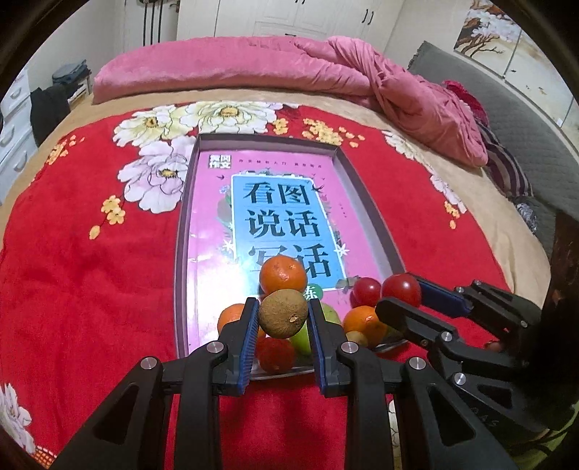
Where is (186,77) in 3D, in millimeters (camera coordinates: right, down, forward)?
(-271, -469, 435)

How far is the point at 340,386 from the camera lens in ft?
0.214

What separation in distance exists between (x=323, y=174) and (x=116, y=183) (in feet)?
1.003

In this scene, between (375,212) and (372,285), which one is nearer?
(372,285)

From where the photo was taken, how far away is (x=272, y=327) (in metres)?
0.106

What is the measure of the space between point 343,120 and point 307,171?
0.247 metres

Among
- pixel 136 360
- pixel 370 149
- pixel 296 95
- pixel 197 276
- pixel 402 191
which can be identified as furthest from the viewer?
pixel 296 95

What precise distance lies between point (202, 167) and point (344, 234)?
0.209m

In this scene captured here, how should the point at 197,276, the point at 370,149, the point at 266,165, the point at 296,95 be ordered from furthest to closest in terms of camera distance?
the point at 296,95 → the point at 370,149 → the point at 266,165 → the point at 197,276

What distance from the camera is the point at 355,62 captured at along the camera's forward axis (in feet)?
2.042

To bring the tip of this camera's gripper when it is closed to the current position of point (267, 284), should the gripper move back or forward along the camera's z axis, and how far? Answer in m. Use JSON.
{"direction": "forward", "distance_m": 0.054}

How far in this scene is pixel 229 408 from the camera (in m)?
0.145

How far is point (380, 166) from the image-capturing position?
0.379 metres

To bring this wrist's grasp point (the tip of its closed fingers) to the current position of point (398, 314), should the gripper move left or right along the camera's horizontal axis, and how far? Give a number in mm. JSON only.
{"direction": "right", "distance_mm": 68}

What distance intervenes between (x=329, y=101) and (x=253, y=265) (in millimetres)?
616

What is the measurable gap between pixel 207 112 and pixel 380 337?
447mm

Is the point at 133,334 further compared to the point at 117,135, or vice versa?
the point at 117,135

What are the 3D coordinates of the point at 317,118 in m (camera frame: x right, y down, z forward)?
(0.069, -0.278, 0.421)

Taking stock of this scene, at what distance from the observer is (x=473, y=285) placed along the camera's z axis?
5.03 inches

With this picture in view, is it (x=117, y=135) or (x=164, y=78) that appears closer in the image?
(x=117, y=135)

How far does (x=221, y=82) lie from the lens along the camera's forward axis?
0.481m

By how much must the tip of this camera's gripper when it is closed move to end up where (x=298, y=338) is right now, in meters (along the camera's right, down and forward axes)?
(0.010, 0.034, 0.027)

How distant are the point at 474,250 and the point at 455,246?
6.4 centimetres

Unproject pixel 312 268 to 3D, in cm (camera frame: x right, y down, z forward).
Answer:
(2.9, 2.2, 23.2)

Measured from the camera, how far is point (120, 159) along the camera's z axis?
252mm

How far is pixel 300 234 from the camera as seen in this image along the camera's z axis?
0.253 metres

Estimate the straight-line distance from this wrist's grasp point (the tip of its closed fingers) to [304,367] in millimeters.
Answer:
66
